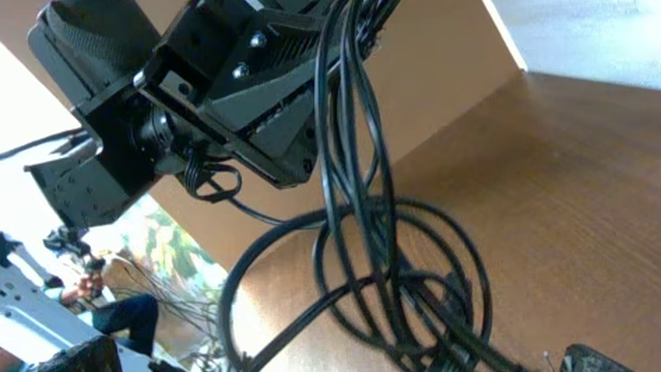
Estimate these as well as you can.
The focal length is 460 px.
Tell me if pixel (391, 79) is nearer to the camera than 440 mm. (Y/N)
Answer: N.
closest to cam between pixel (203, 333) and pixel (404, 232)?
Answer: pixel (404, 232)
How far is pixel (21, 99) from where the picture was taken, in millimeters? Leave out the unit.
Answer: 2143
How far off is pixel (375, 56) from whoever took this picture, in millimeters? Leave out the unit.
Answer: 954
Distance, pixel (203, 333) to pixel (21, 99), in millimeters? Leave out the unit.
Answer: 1518
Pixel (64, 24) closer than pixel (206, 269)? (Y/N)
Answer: Y.
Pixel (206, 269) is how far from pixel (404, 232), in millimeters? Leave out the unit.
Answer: 2143
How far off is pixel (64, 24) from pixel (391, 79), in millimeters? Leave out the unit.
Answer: 768
